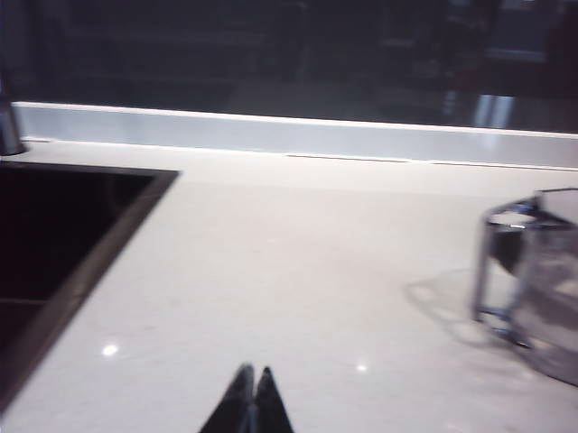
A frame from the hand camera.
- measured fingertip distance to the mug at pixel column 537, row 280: 21.2cm.
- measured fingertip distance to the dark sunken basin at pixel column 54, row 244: 34.6cm.
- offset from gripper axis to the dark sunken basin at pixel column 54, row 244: Left: 21.1cm, down: 12.2cm.
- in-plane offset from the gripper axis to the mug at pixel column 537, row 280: Right: 15.0cm, down: 7.1cm.
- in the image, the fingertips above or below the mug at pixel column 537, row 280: Below.
